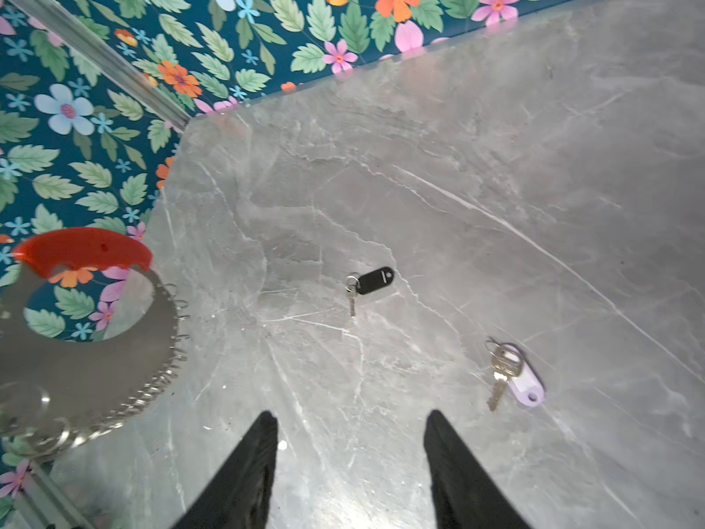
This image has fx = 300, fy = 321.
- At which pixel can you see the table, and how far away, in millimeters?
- 545,183, 299 mm
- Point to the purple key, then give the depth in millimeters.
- 505,370, 264 mm
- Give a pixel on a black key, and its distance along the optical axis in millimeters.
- 367,281, 353 mm
